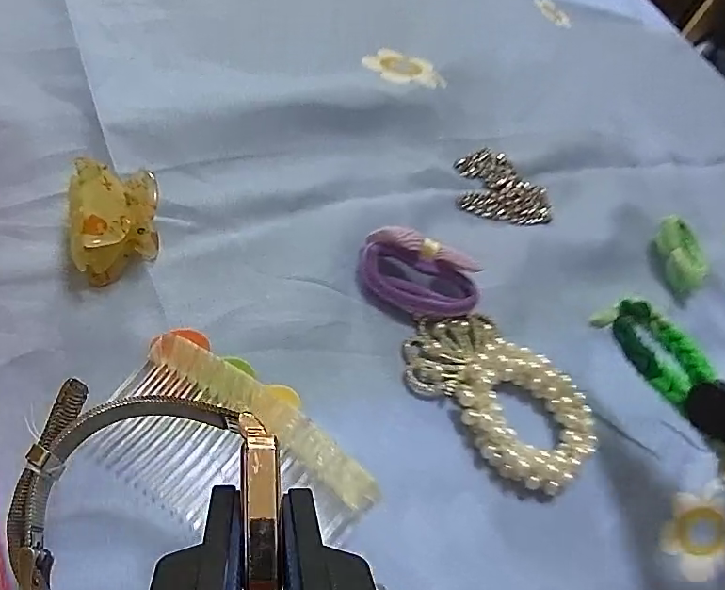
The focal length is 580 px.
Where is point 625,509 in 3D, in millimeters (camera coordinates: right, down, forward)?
(114, 85, 215)

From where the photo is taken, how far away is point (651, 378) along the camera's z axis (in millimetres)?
214

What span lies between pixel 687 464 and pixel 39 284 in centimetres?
29.0

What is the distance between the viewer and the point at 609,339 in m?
0.271

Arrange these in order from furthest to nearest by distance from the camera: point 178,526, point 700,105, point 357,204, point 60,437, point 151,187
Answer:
point 700,105, point 357,204, point 151,187, point 178,526, point 60,437

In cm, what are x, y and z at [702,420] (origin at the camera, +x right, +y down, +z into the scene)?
(13.2, 4.3, 19.1)

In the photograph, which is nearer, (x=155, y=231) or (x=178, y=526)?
(x=178, y=526)

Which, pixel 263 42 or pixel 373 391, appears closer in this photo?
pixel 373 391

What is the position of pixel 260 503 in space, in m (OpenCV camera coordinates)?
(-0.019, 0.040, 0.106)

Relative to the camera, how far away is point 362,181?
10.50 inches

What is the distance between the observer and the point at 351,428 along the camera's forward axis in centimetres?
19.2

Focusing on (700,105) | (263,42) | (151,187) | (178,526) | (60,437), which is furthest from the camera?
(700,105)

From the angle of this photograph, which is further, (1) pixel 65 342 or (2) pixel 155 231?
(2) pixel 155 231

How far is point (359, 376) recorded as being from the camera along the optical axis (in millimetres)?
205

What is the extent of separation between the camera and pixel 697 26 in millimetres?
1536

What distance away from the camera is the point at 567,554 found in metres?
0.193

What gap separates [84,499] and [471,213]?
0.217 m

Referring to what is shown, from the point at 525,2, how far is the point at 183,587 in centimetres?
59.5

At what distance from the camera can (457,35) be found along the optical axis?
403mm

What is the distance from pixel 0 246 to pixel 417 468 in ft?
0.553

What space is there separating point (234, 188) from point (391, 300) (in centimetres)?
7.8

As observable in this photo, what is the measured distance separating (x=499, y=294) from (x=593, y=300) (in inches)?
2.48

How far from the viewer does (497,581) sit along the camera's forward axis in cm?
17.7
